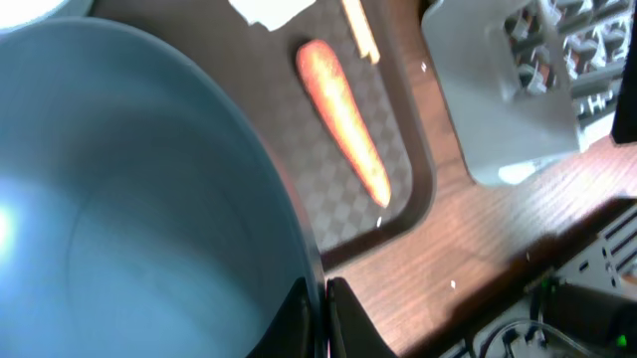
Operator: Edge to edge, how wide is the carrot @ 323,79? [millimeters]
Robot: about 26 mm
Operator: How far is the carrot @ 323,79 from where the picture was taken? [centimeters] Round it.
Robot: about 23 cm
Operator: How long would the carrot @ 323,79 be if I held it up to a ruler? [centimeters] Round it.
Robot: about 13 cm
